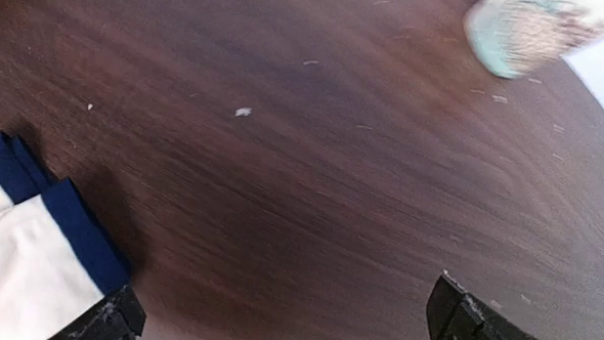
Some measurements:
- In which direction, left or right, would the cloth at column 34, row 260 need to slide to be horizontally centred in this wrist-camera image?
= right
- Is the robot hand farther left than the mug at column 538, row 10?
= yes
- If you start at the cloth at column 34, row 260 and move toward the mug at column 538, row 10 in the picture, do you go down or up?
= up
